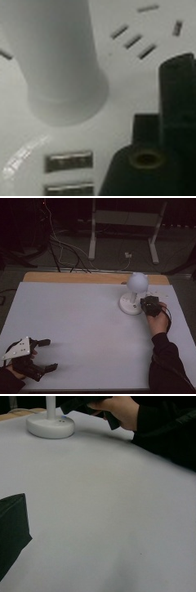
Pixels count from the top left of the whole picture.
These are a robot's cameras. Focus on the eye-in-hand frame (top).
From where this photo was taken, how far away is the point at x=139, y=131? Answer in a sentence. From the viewpoint of this photo, the point at x=139, y=131 is 91 millimeters away.
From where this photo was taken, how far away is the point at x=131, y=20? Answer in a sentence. From the viewpoint of this photo, the point at x=131, y=20 is 148 millimeters away.
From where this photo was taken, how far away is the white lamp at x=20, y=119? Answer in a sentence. From the viewpoint of this photo, the white lamp at x=20, y=119 is 131 millimeters away.
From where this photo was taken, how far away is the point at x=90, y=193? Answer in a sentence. From the viewpoint of this photo, the point at x=90, y=193 is 116 millimeters away.
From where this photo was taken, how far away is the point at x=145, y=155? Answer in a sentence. From the viewpoint of this photo, the point at x=145, y=155 is 74 millimeters away.
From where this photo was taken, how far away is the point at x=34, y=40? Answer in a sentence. From the viewpoint of this photo, the point at x=34, y=40 is 103 millimeters away.
